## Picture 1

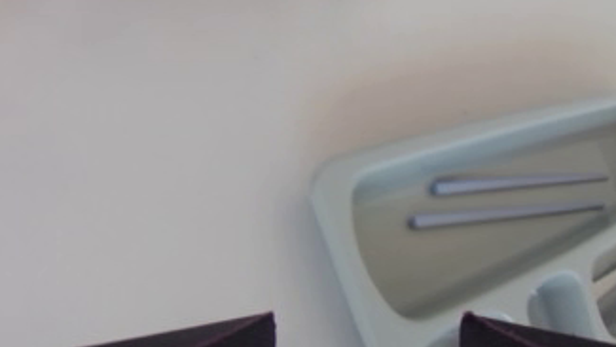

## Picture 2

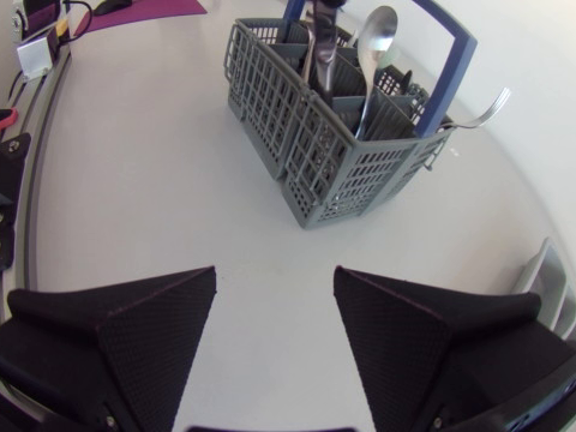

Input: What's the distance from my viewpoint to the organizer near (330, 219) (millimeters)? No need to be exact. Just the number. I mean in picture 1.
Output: 184
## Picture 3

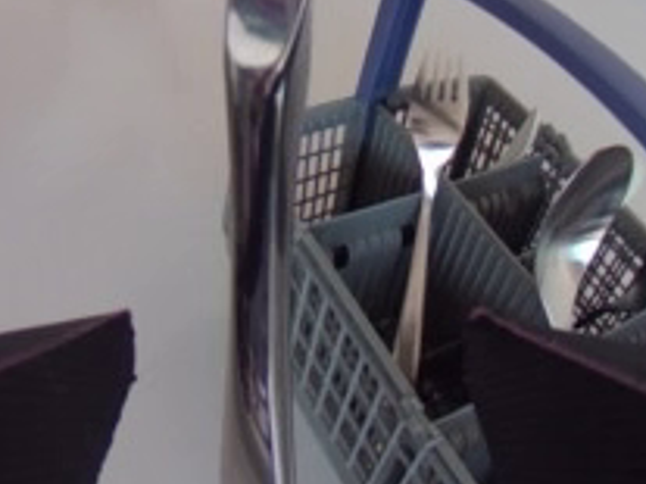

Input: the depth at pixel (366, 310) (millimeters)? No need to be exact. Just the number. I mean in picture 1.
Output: 173
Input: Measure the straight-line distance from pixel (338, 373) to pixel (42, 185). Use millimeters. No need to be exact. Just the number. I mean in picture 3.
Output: 261
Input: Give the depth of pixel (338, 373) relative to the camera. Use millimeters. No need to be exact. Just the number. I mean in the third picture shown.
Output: 287
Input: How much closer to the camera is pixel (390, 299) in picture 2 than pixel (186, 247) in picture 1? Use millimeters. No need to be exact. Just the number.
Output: 127
